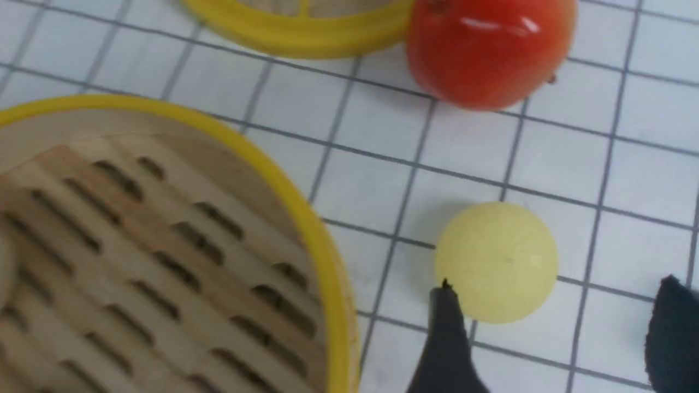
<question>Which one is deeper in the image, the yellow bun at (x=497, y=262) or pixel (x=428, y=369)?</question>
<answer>the yellow bun at (x=497, y=262)</answer>
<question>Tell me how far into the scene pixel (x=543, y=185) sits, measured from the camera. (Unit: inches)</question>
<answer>about 9.9 inches</answer>
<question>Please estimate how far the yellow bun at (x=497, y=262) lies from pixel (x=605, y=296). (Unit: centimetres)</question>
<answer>about 6.9 centimetres</answer>
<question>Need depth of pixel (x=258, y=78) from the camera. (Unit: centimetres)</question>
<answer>about 28.0 centimetres</answer>
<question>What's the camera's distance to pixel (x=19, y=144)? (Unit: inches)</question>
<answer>about 8.5 inches</answer>
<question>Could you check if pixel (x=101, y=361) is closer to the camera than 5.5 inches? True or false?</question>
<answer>false</answer>
